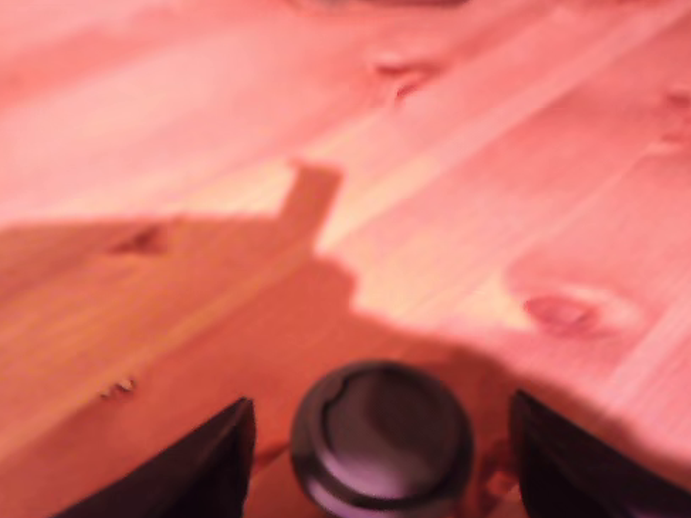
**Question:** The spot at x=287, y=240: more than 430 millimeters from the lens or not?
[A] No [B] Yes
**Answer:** A

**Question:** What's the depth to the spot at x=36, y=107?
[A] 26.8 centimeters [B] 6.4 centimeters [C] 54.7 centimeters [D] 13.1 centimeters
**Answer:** A

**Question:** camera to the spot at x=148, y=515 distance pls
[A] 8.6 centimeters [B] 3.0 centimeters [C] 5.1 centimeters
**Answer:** A

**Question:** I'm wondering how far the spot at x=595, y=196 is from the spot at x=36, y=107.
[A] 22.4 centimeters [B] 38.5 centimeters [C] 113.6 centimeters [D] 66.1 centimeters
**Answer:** A

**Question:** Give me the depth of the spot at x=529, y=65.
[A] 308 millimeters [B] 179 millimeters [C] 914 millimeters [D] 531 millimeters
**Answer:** A

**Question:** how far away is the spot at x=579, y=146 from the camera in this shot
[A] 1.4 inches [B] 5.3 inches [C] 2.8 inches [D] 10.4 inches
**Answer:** D

